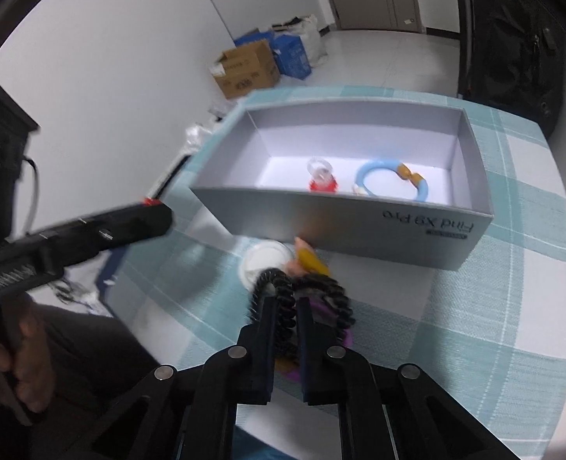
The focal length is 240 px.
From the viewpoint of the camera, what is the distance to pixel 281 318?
0.116 meters

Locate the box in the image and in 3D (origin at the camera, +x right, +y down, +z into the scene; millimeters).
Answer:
(339,221), at (31, -5, 130)

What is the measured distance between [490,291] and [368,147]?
0.485ft

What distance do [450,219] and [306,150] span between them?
0.153 meters

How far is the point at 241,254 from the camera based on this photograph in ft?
0.625

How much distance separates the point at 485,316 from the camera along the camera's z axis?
0.103 meters

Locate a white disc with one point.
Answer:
(265, 260)

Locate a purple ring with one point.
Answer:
(348, 338)

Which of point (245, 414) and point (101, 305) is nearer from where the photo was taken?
point (245, 414)

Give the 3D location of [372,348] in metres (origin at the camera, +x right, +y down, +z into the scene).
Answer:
(0.053, 0.069, 0.123)

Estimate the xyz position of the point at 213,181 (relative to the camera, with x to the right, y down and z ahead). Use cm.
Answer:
(-5.3, -3.7, 17.7)

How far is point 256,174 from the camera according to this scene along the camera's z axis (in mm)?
225

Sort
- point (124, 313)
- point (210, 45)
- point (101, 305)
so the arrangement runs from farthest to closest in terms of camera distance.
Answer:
1. point (210, 45)
2. point (101, 305)
3. point (124, 313)

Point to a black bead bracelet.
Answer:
(320, 283)

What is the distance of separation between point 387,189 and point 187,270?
0.182 m

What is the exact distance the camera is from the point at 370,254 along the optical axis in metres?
0.150

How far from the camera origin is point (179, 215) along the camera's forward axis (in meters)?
0.243

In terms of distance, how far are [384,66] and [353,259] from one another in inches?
58.32

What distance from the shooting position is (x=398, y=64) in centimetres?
107.8

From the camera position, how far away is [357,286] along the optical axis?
147mm

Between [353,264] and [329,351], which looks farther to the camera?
[353,264]
